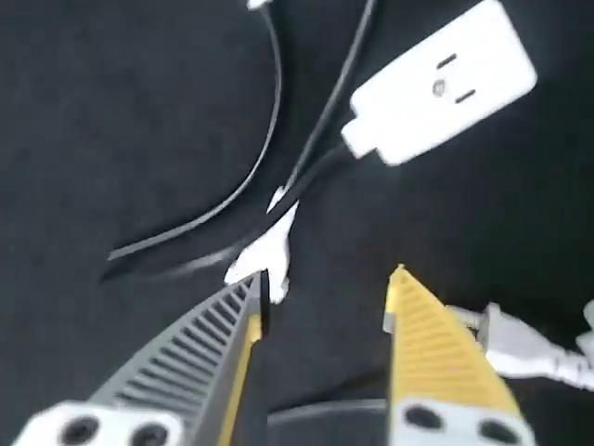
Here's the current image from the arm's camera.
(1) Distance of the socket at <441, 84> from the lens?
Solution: 5.0 inches
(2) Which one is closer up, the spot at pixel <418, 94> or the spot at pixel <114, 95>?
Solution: the spot at pixel <418, 94>
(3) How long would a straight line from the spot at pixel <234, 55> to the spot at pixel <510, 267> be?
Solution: 5.0 inches
